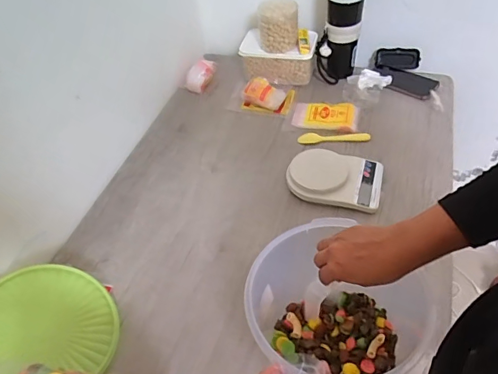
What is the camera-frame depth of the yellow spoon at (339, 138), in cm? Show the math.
Edge pixels: (297, 138), (370, 138)
Actual span across the line of sight ≈ 16.5 cm
Apparent span = 370 − 297 = 73 px
Focal length ≈ 420 px
Distance from the camera = focal length × actual span / apparent span = 420 × 16.5 / 73 = 94.9 cm
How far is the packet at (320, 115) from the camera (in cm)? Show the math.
Edge pixels: (293, 114), (358, 117)
Actual span across the line of sight ≈ 15.3 cm
Apparent span = √((358 − 293)² + (117 − 114)²) = 65 px
Distance from the camera = focal length × actual span / apparent span = 420 × 15.3 / 65 = 98.9 cm
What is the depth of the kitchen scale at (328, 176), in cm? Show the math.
Edge pixels: (286, 170), (381, 187)
Actual span across the line of sight ≈ 19.5 cm
Apparent span = √((381 − 286)² + (187 − 170)²) = 97 px
Distance from the camera = focal length × actual span / apparent span = 420 × 19.5 / 97 = 84.4 cm
